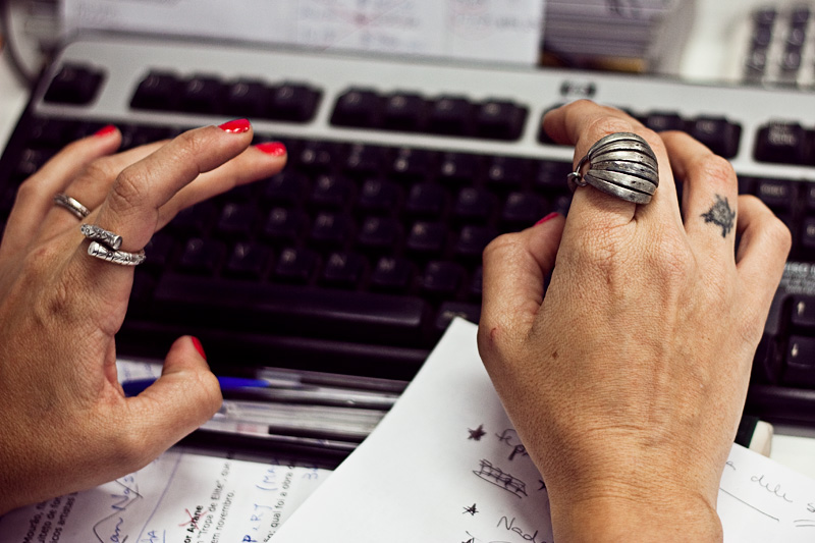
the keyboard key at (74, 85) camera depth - 438 millimeters
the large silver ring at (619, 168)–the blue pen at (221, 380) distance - 152 millimeters
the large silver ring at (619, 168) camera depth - 330 millimeters
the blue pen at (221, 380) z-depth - 381 millimeters
